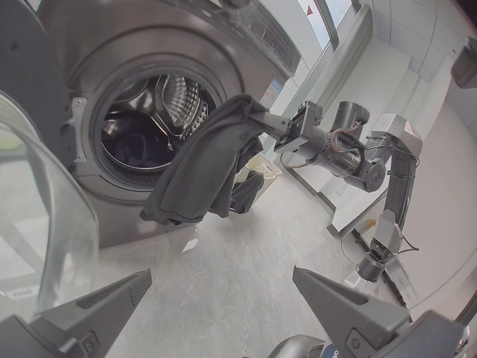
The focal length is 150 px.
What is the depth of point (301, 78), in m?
1.36
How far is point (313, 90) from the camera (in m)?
1.39
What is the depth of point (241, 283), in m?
0.59
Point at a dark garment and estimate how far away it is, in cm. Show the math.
Position in the image: (245, 190)
Endpoints: (233, 211), (256, 171)
Apparent span = √((256 - 233)² + (211 - 171)²) = 46 px
Real span ≈ 24.4 cm
Distance = focal length × real span / apparent span = 150 × 24.4 / 46 = 79.6 cm
